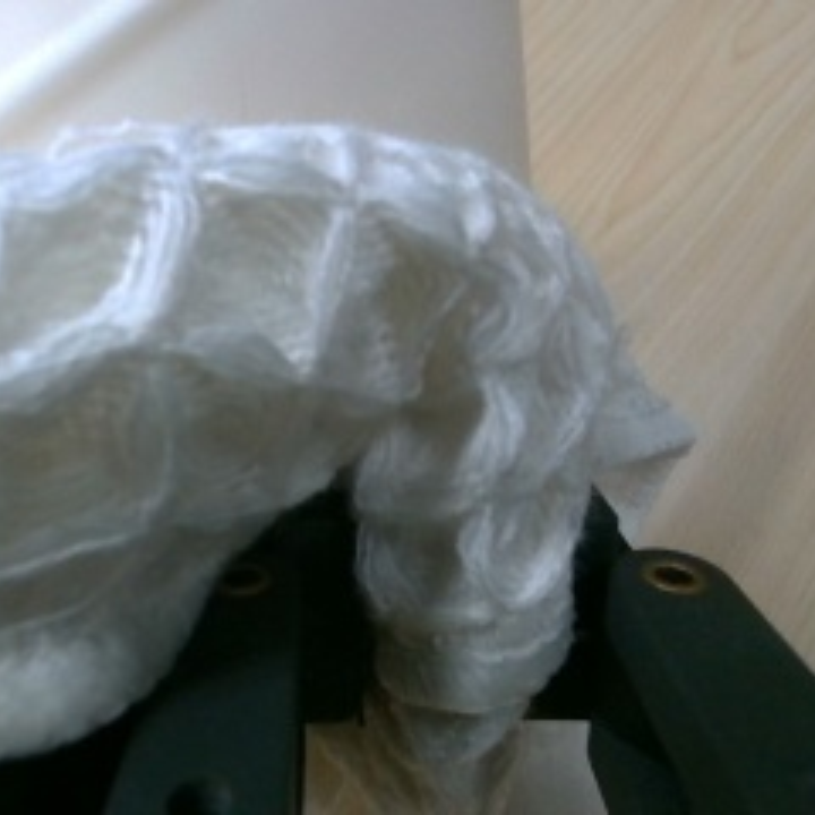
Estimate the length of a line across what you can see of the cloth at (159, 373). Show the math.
Physical size ~ 4.5 cm
Endpoints: (130, 702), (181, 130)
Size in the image = sqrt((181 - 130)**2 + (702 - 130)**2) = 574 px
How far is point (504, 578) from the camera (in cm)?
6.9
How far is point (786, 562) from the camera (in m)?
0.16
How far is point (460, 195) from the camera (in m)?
0.06
